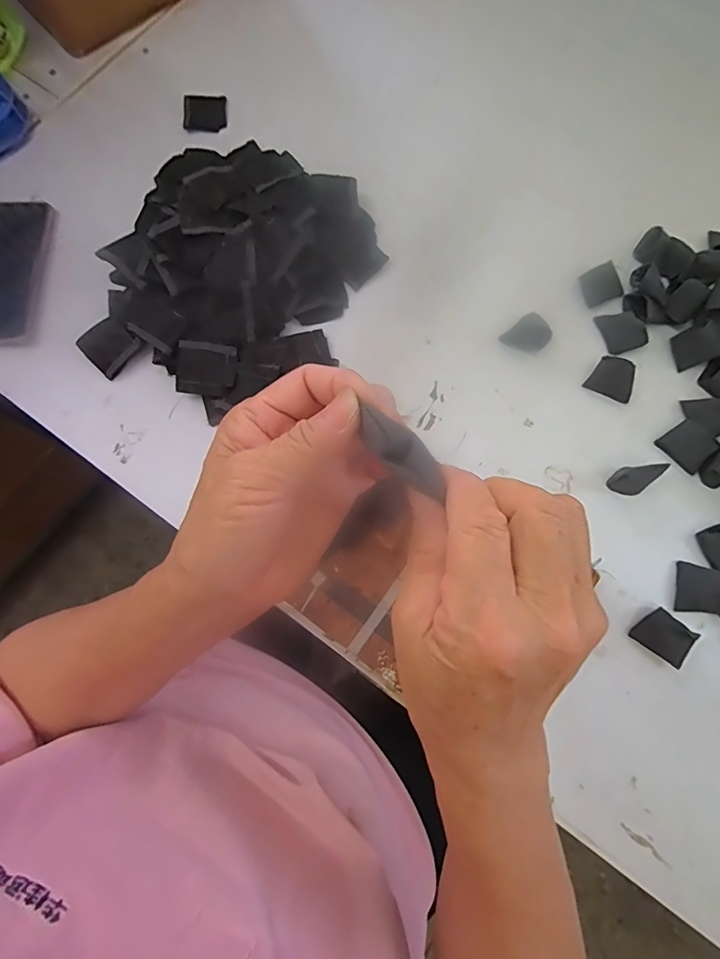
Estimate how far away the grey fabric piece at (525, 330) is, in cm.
45.0
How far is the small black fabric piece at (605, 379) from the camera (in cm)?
43.7
